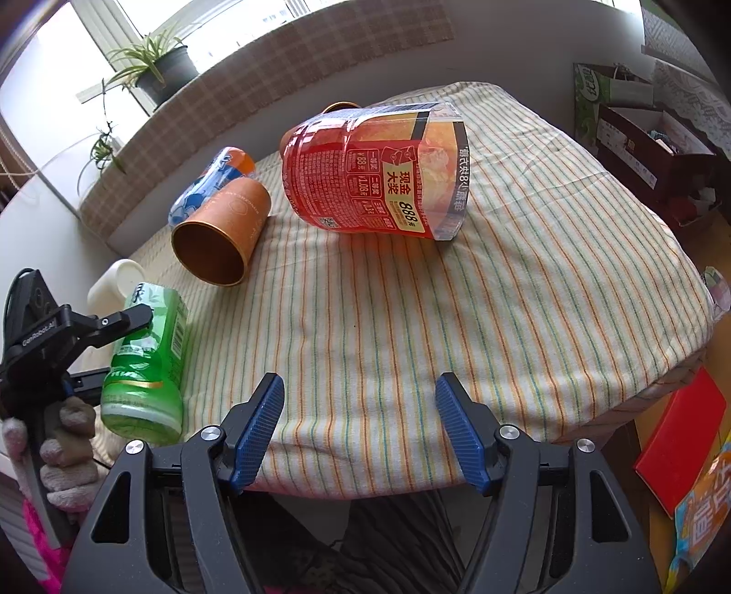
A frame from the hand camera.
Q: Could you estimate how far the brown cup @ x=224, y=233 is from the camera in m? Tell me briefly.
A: About 0.177 meters from the camera.
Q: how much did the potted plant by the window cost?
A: Can't tell from the photo.
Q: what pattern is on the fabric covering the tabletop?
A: Thin orange and green stripes
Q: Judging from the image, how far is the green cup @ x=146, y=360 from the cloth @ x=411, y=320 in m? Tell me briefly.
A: Around 0.175 meters.
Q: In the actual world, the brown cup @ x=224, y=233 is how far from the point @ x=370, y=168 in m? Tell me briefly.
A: About 0.115 meters apart.
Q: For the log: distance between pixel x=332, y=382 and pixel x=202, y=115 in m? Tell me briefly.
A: Best guess: 0.517 meters.
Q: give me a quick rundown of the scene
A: A cloth-covered table by a window has several containers on it, including a big red-labelled one on its side and a brown cup lying over. A second gripper at the left, held by a gloved hand, is at a green container. There's a potted plant near the window and open boxes off to the right.
